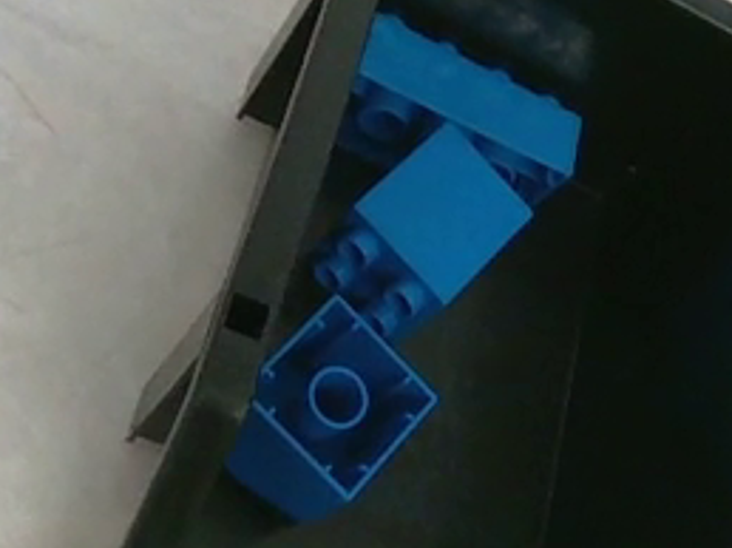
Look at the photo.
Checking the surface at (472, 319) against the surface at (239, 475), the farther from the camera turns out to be the surface at (472, 319).
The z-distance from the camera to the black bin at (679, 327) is twenty-seven centimetres.
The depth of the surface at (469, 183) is twenty-seven centimetres.
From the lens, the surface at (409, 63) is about twenty-eight centimetres away.
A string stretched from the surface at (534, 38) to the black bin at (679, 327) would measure eight centimetres.
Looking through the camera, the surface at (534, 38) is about twenty-eight centimetres away.
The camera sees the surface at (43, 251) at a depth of twenty-six centimetres.
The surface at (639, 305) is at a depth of twenty-nine centimetres.
